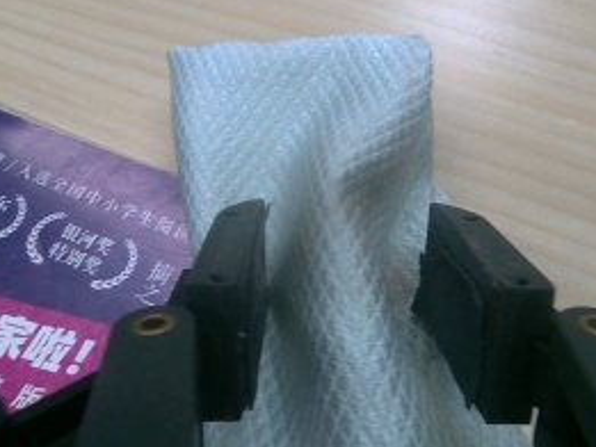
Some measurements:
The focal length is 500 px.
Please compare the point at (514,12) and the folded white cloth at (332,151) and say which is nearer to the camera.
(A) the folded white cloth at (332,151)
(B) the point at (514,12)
(A)

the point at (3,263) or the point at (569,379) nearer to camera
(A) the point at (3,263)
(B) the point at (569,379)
(B)

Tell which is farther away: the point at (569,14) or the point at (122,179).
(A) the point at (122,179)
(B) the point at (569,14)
(B)

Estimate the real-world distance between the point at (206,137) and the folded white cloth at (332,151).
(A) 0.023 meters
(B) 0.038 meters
(B)

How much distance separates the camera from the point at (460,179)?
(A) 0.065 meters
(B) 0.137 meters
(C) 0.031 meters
(B)

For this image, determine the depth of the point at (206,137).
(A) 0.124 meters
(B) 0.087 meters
(A)

